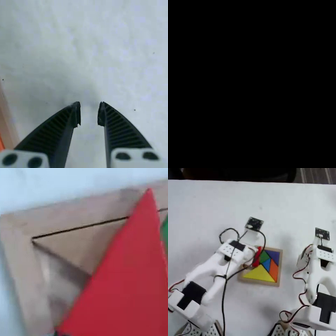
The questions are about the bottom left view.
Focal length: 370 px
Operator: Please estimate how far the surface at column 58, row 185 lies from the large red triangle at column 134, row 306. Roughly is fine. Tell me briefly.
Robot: Just about 5 centimeters.
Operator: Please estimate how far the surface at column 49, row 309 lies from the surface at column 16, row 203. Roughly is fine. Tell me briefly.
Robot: Just about 4 centimeters.
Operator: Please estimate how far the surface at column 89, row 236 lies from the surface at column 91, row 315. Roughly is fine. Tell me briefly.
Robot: Just about 3 centimeters.
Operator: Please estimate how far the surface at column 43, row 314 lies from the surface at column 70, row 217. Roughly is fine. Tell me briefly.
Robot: Just about 3 centimeters.
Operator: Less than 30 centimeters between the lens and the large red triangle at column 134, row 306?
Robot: Yes.
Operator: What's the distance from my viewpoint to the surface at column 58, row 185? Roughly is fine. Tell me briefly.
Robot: 13 centimeters from the camera.
